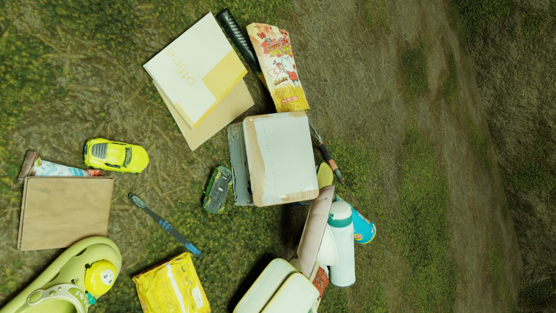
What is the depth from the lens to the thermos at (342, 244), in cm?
98.5
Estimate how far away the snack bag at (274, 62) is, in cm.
88.3
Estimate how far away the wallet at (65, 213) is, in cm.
55.3
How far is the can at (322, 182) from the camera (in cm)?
94.7
